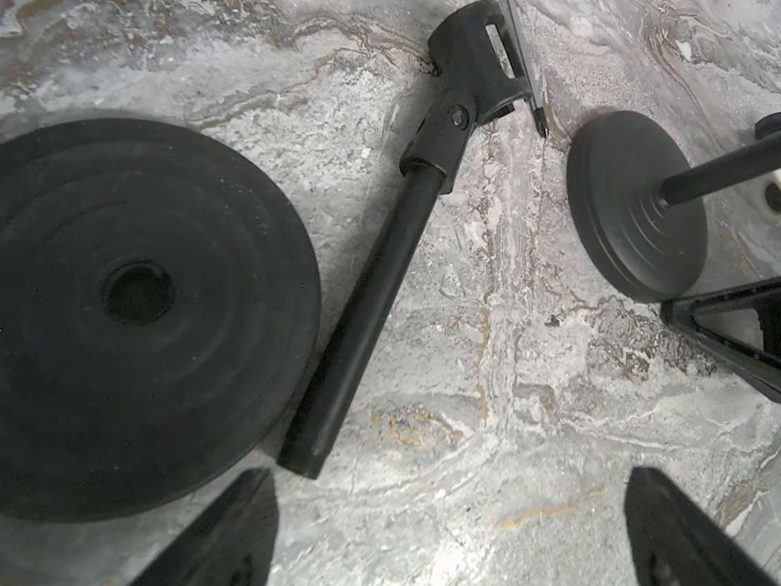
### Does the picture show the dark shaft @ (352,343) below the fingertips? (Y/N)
N

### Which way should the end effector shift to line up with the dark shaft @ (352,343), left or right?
left

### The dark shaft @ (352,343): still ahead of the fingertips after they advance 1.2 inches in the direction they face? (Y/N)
Y

